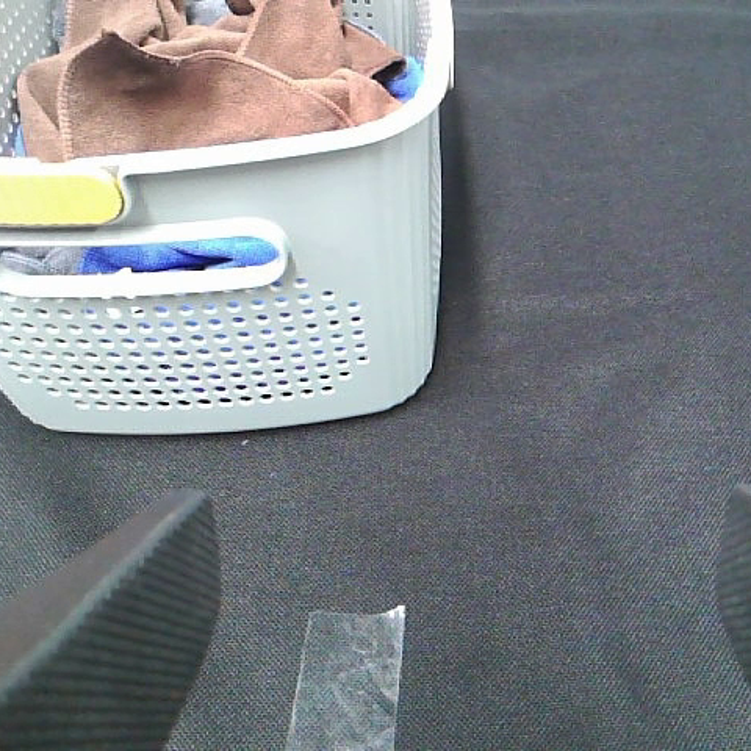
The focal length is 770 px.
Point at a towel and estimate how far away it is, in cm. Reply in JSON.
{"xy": [207, 80], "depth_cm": 44.9}
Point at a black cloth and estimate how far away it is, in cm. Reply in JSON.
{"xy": [675, 313], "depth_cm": 48.3}
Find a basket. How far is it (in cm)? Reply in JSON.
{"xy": [285, 165], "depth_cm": 28.1}
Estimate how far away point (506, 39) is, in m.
0.696
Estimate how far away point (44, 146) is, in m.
0.452
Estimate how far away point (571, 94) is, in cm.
64.0
